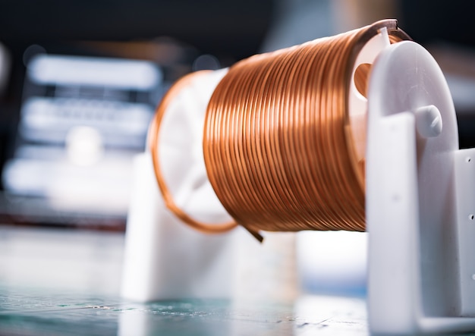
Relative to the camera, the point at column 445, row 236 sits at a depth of 26 cm.
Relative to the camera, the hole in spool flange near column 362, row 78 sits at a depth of 29 cm.
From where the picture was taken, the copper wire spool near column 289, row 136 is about 26 cm away.
